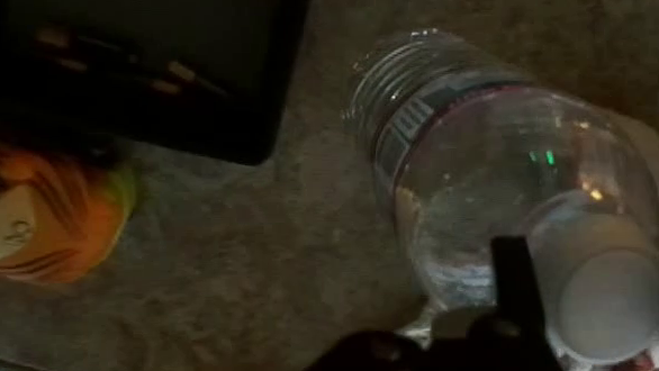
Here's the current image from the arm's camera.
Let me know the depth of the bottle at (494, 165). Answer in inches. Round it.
About 7 in
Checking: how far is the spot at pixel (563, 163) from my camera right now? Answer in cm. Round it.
About 18 cm
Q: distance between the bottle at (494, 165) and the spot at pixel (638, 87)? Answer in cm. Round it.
About 31 cm
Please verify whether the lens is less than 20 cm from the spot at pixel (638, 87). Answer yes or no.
No
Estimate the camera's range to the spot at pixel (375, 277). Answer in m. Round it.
About 0.52 m
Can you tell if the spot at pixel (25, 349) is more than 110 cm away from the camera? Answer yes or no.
No
